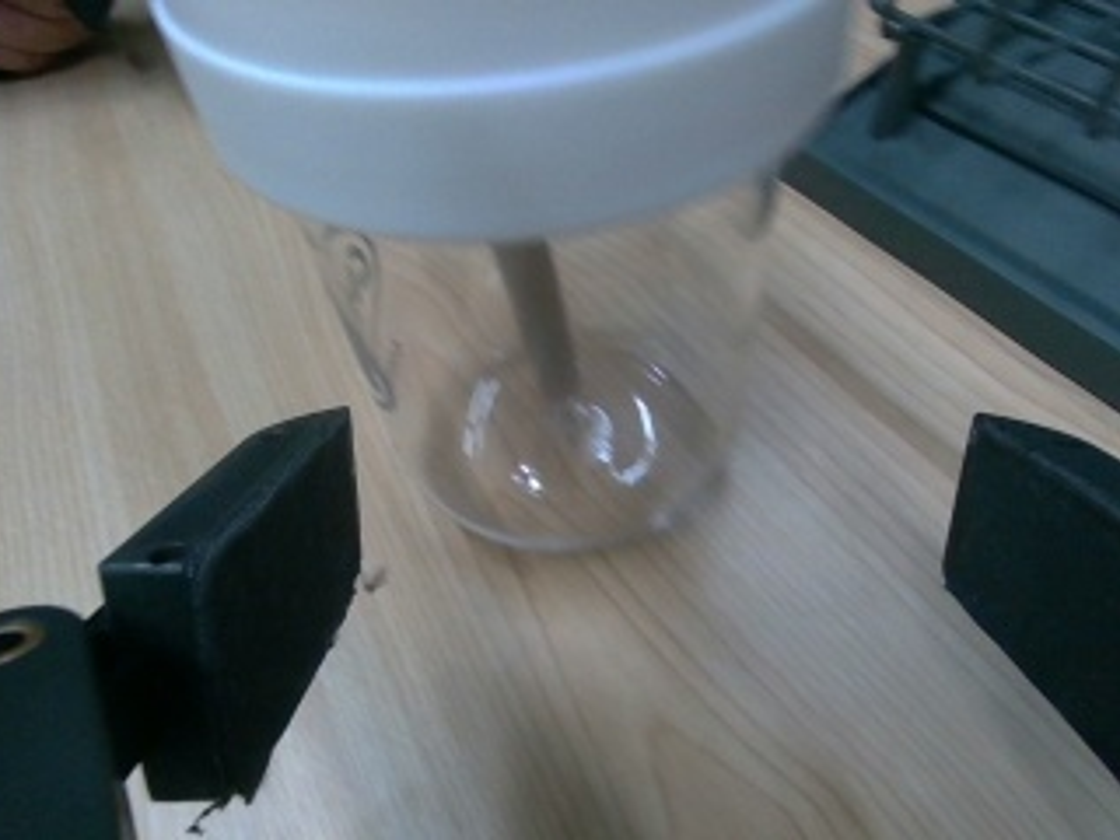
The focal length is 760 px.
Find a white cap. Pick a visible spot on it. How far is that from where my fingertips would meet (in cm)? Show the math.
Where the fingertips would meet: at (636, 463), depth ≈ 11.2 cm
White cap: at (498, 120), depth ≈ 7.0 cm
Ahead = object depth - fingertip depth = 7.0 - 11.2 = -4.2 cm
Right of the fingertips ≈ -1.6 cm
Down from the fingertips ≈ -3.4 cm
Straight-line distance = √(ahead² + right² + down²) = √((-4.2)² + (-1.6)² + (-3.4)²) = 5.6 cm
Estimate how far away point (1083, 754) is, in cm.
12.1
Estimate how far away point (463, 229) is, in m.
0.08
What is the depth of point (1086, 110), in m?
0.18
